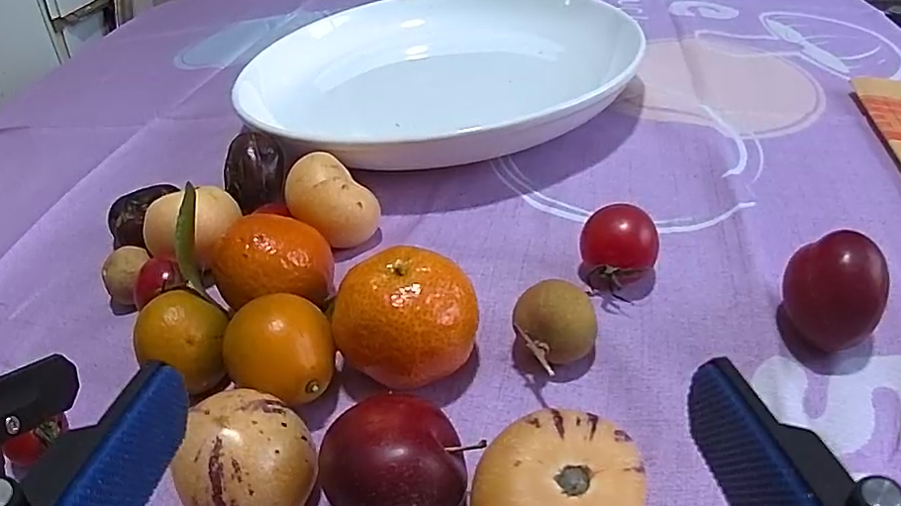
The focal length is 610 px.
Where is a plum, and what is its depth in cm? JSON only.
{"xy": [837, 290], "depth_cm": 16.5}
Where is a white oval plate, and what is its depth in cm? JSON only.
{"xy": [603, 97], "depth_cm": 28.9}
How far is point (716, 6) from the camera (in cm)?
49.5
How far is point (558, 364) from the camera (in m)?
0.195
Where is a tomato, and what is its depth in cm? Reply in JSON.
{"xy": [619, 237], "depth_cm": 21.5}
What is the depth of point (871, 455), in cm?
14.1
